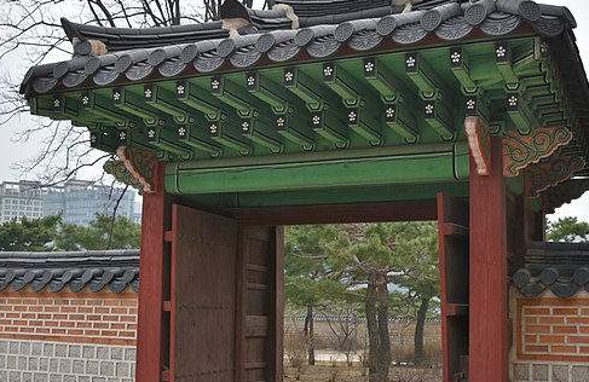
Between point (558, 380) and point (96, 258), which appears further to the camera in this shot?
point (96, 258)

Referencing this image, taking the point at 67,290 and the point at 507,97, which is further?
the point at 67,290

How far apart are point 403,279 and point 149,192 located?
10741 millimetres

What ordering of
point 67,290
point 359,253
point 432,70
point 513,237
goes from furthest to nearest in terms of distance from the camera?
point 359,253 > point 67,290 > point 513,237 > point 432,70

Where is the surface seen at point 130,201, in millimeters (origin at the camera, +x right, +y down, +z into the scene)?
(-9793, 612, 46822)

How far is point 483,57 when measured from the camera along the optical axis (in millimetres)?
4873

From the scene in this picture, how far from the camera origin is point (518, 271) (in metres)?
5.93

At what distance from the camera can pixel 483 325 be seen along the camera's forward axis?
5423 mm

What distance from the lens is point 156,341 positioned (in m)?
6.43

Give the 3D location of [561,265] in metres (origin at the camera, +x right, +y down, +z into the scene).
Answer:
(2.03, 0.57, 6.03)

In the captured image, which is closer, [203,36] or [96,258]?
[203,36]

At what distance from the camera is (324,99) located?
552cm

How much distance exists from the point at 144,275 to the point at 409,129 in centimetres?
252

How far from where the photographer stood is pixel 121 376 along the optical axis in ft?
23.6

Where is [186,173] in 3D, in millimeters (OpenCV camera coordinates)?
(-901, -146, 6594)

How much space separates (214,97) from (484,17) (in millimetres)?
2098

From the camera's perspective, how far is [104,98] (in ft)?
19.2

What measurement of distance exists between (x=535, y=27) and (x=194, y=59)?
209cm

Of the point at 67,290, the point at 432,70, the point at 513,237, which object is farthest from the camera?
the point at 67,290

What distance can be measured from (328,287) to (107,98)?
10.9 m

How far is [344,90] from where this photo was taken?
16.8ft

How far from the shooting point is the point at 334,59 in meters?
4.84

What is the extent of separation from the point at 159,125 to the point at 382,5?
6.60 feet
